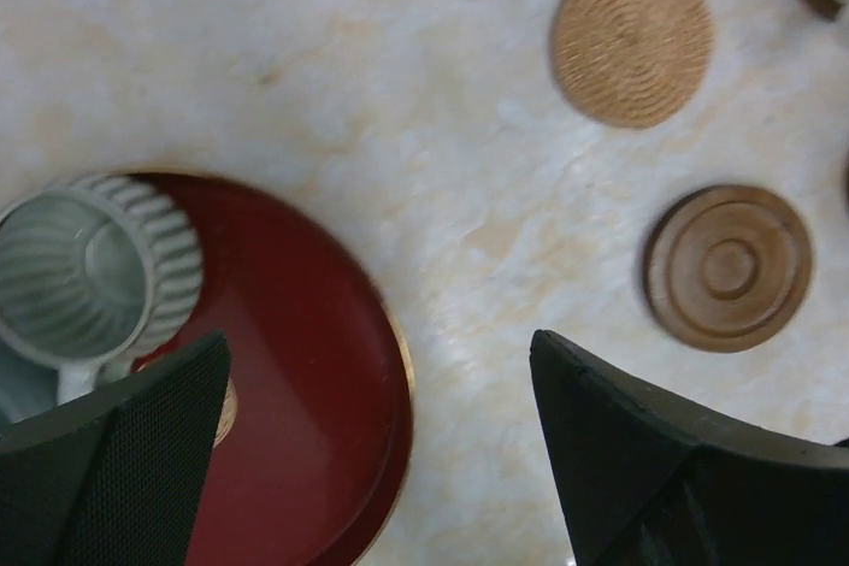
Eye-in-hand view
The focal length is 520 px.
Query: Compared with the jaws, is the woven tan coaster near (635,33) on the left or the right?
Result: Right
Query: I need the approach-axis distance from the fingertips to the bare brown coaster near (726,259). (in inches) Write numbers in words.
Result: Six inches
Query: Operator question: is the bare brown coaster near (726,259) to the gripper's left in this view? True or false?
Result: False
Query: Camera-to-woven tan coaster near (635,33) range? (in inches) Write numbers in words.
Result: Twelve inches
